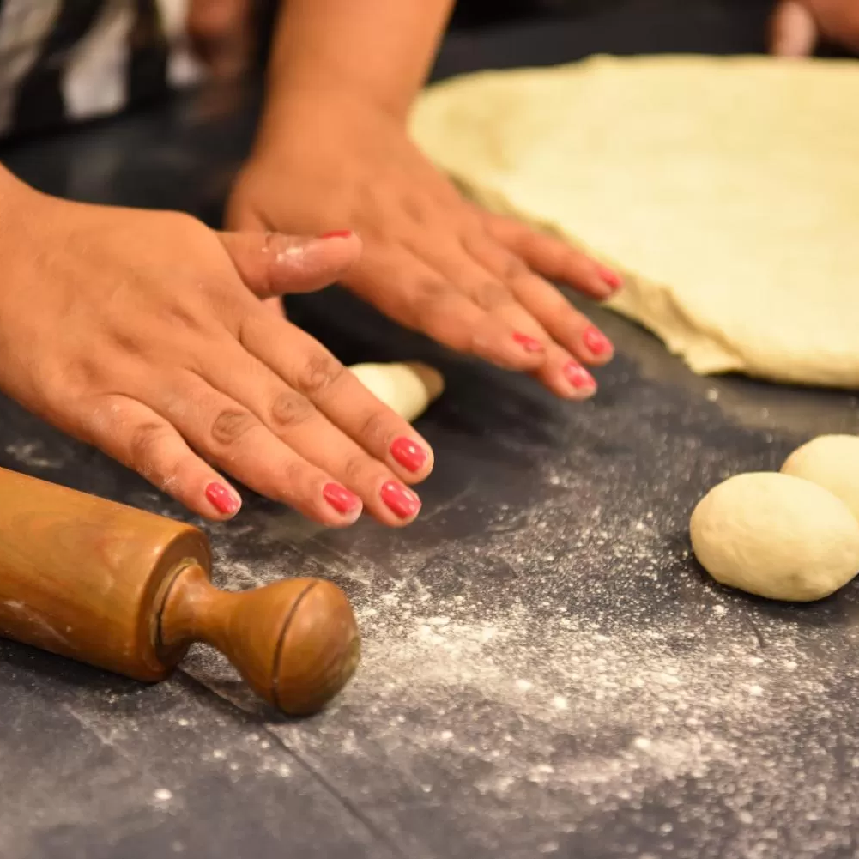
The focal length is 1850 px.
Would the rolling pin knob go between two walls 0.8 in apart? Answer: no
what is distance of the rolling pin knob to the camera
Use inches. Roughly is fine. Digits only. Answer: 22
